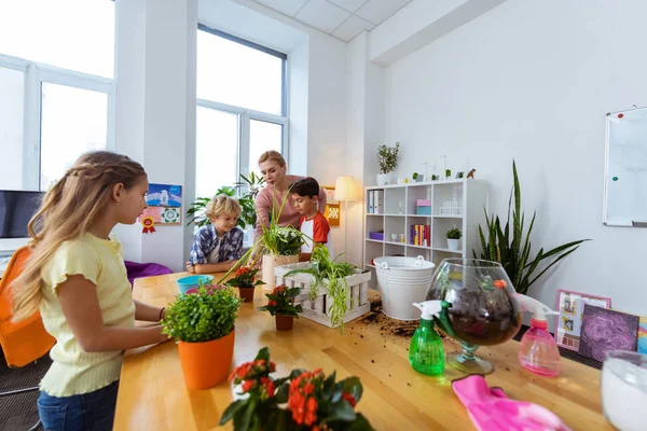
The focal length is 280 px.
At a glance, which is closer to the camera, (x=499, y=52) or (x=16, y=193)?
(x=16, y=193)

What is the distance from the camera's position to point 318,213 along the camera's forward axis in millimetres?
1865

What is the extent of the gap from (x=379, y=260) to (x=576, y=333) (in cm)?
227

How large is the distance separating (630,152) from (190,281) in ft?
10.3

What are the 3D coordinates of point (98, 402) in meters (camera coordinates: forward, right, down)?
(0.85, -0.67, 0.56)

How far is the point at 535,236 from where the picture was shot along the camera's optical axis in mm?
2686

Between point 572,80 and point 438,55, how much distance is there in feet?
5.01

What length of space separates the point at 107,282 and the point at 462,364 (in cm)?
105

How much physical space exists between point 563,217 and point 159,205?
3.94 meters

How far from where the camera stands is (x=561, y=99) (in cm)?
254

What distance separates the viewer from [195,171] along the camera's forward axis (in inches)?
140

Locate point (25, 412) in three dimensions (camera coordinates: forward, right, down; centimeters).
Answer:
(176, -184, 122)

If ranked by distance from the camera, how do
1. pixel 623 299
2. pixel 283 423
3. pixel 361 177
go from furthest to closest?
1. pixel 361 177
2. pixel 623 299
3. pixel 283 423

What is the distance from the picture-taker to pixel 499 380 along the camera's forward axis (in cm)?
70

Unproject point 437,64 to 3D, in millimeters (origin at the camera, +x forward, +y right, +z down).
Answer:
(3551, 1421, -1892)

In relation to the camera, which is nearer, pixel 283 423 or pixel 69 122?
pixel 283 423

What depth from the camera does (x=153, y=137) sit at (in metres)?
3.00

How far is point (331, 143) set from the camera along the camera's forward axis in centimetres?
432

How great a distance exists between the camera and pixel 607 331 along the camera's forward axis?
212cm

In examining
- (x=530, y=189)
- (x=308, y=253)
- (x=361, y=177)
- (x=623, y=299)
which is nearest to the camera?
(x=308, y=253)

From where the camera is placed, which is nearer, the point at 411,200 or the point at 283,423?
the point at 283,423

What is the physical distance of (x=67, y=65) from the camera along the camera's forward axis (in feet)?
9.78

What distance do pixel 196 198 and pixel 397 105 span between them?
300cm
